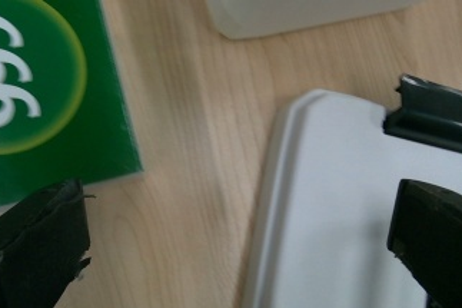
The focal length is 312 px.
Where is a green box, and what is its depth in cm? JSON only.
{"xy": [10, 101], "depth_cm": 9.7}
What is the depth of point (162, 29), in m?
0.185
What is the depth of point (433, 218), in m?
0.074
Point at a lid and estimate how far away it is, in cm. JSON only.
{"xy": [346, 237], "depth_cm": 17.3}
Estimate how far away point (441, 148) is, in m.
0.188
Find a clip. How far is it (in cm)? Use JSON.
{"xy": [438, 113], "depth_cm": 17.8}
